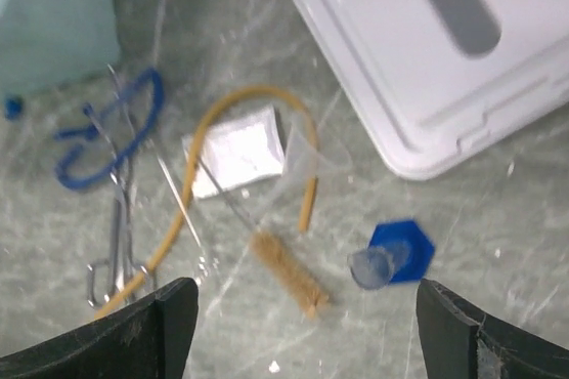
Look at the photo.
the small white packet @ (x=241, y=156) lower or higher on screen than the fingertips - Higher
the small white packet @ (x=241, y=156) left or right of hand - Left
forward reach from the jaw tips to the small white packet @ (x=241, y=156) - 23 centimeters
